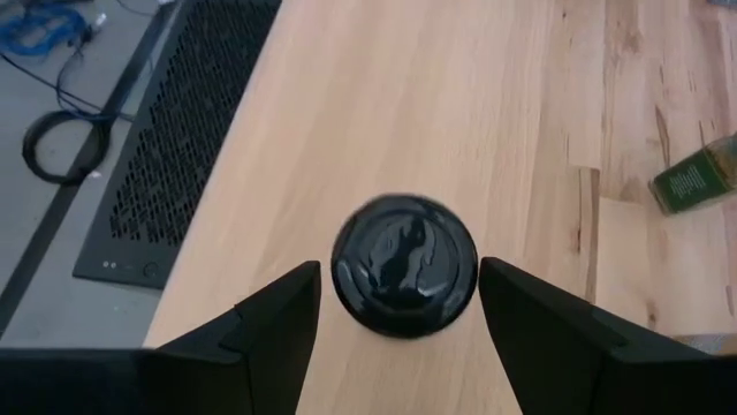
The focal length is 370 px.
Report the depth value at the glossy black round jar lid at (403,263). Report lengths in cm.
roughly 9.2 centimeters
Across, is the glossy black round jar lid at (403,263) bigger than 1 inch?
yes
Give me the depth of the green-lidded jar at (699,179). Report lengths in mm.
roughly 324 millimeters
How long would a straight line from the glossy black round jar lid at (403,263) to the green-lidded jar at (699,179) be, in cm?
roughly 36.6 centimeters
